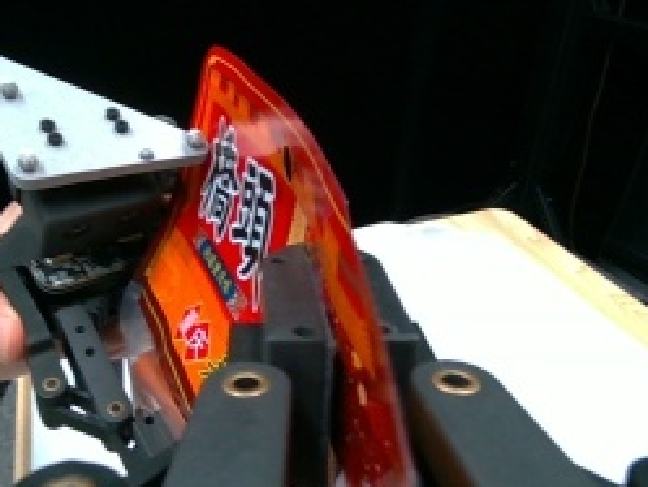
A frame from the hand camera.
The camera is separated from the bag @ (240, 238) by 155 mm.
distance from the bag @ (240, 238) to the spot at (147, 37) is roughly 1012 mm
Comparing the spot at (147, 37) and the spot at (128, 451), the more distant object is the spot at (147, 37).
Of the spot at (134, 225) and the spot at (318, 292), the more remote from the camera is the spot at (134, 225).
